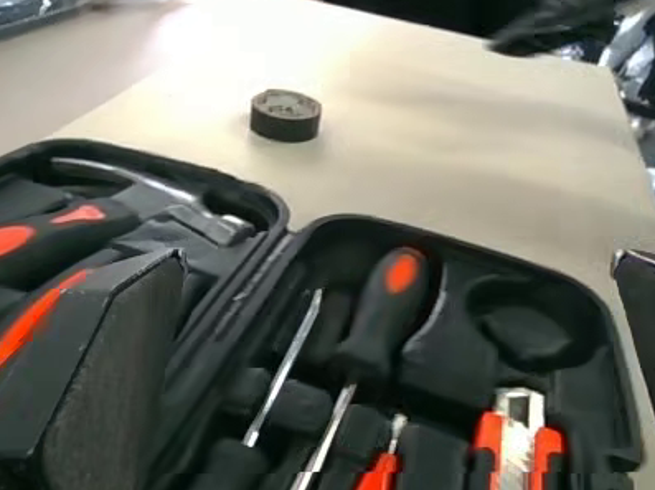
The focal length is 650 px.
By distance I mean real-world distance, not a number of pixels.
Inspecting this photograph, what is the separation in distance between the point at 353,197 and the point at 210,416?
8.07 inches

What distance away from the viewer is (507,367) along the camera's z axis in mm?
253

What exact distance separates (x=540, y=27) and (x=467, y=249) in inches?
8.61

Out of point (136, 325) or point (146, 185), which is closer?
point (136, 325)

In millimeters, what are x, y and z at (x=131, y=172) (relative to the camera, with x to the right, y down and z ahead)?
(-98, -36, 327)

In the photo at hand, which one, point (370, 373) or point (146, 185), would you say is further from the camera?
point (146, 185)

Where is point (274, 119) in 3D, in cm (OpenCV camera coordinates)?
(-3.5, -8.4, 43.4)

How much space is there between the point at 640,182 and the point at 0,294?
1.357ft

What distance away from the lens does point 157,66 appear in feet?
1.71

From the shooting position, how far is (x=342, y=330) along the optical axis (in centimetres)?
26.2

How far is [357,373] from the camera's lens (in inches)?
9.22

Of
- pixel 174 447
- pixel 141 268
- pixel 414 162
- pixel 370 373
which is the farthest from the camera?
pixel 414 162

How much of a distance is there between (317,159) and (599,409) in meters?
0.25

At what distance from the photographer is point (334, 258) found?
0.30 metres

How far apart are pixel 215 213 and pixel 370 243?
7.7cm

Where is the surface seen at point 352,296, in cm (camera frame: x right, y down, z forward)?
(1.1, 2.2, 28.4)

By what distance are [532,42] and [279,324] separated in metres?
0.31

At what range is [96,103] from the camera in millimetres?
447

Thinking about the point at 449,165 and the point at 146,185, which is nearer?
the point at 146,185

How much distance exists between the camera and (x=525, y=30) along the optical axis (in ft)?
1.47

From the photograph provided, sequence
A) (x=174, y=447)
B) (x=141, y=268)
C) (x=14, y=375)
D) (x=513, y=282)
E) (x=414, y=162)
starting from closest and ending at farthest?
1. (x=14, y=375)
2. (x=141, y=268)
3. (x=174, y=447)
4. (x=513, y=282)
5. (x=414, y=162)

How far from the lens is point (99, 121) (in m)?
0.42

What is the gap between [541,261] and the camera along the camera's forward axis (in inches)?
13.93
